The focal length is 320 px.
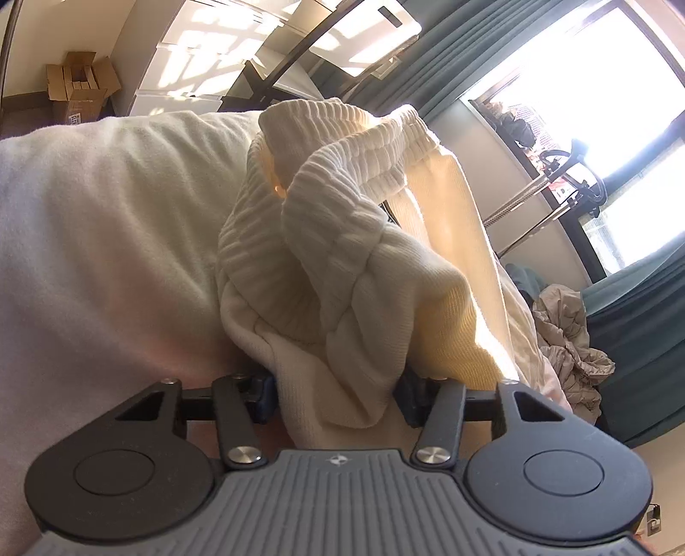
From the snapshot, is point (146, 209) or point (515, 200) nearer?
point (146, 209)

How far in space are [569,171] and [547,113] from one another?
2.088 feet

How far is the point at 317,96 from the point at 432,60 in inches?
27.11

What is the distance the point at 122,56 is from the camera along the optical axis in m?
0.681

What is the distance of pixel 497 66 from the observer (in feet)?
3.887

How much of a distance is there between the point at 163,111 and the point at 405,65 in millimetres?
1233

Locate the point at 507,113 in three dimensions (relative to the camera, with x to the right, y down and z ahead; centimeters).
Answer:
(95.3, -97.1, 143.2)

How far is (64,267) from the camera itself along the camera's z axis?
90 millimetres

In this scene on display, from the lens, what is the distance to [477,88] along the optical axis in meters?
1.362

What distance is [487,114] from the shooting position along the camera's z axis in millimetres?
1415

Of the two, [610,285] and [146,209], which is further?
[610,285]

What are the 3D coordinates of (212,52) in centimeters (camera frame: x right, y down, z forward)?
(-37.8, -70.7, 72.6)

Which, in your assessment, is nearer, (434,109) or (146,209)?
(146,209)

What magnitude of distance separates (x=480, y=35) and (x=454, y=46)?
160 millimetres

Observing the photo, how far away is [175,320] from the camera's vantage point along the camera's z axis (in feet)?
0.395

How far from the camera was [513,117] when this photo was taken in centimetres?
142.2

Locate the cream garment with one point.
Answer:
(343, 274)

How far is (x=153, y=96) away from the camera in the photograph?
72.9 centimetres
